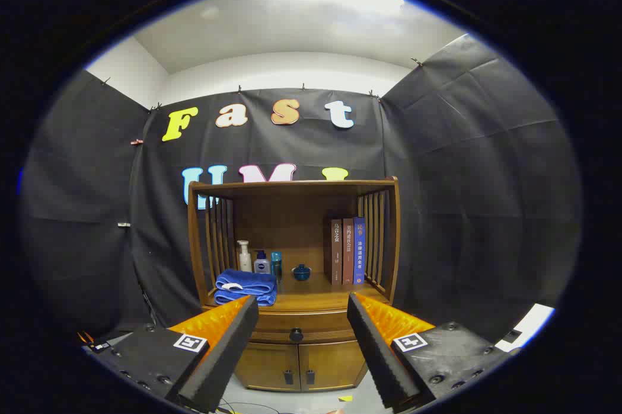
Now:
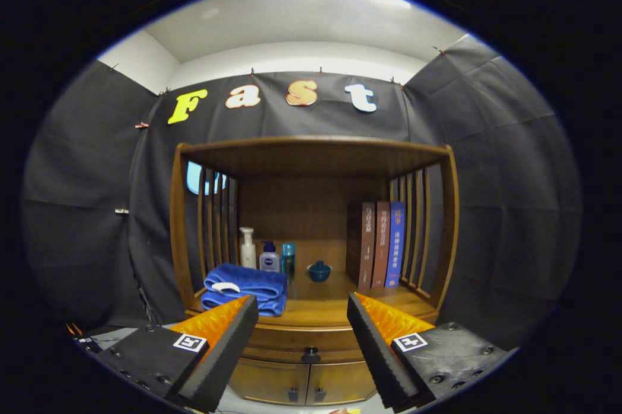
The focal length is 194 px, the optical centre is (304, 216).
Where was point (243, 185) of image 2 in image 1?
[237, 204]
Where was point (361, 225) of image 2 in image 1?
[331, 236]
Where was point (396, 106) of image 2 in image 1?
[373, 120]
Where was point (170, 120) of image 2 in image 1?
[164, 138]
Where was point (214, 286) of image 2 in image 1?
[223, 286]
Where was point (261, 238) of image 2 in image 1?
[255, 248]
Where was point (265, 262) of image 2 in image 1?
[259, 267]
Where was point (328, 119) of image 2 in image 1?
[308, 137]
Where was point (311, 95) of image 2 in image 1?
[294, 114]
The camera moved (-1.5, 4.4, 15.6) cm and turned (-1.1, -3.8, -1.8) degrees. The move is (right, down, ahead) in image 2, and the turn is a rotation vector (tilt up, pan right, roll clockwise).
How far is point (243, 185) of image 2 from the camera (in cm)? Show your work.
In image 1: (237, 204)
Lens distortion: too large to triangulate
Estimated depth ≈ 65.4 cm
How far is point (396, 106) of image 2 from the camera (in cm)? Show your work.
In image 1: (373, 120)
Lens distortion: too large to triangulate
Estimated depth ≈ 103.5 cm
